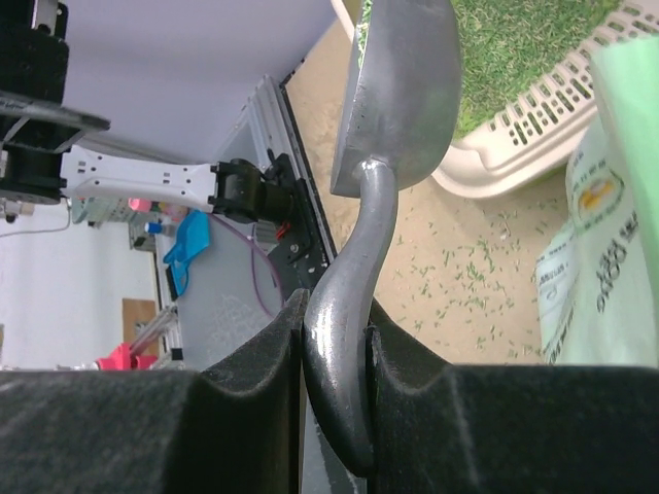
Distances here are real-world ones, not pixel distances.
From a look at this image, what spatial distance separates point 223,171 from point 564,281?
467 mm

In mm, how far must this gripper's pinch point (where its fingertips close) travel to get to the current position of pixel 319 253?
488

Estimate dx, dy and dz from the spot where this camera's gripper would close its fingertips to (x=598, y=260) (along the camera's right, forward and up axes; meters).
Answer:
(0.126, 0.041, 0.012)

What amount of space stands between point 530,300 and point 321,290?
36.0cm

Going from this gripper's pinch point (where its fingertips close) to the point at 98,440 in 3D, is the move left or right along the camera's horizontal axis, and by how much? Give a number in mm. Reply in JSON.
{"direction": "left", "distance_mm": 17}

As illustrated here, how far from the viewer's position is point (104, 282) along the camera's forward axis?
108.81 inches

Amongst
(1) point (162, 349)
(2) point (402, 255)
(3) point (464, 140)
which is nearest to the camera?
(3) point (464, 140)

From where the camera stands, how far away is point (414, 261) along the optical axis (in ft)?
1.686

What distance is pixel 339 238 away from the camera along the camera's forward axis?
0.619m

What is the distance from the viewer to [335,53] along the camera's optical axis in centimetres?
67.8

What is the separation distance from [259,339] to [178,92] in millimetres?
819

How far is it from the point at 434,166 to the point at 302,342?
8.6 centimetres

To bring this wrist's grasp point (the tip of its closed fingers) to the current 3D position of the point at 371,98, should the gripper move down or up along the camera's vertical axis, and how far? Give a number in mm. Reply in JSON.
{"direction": "up", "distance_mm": 65}

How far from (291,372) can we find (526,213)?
40.6 centimetres

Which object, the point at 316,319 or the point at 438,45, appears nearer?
the point at 316,319

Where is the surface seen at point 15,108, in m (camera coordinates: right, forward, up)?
(-0.136, 0.170, 0.061)

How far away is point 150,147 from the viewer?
0.885 m

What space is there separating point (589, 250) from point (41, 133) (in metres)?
0.289

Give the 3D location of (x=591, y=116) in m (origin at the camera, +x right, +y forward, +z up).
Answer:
(0.194, 0.304, 0.103)

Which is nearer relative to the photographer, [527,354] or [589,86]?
[589,86]

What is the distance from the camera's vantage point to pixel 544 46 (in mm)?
419

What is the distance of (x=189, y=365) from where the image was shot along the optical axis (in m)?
0.905

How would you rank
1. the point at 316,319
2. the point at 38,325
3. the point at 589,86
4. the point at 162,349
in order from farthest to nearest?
the point at 38,325, the point at 162,349, the point at 589,86, the point at 316,319

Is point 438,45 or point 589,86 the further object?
point 589,86

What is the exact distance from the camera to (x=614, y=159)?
0.688 ft

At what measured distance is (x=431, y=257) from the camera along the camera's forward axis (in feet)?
1.629

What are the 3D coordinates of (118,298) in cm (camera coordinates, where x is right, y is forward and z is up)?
(-149.6, 276.2, -32.1)
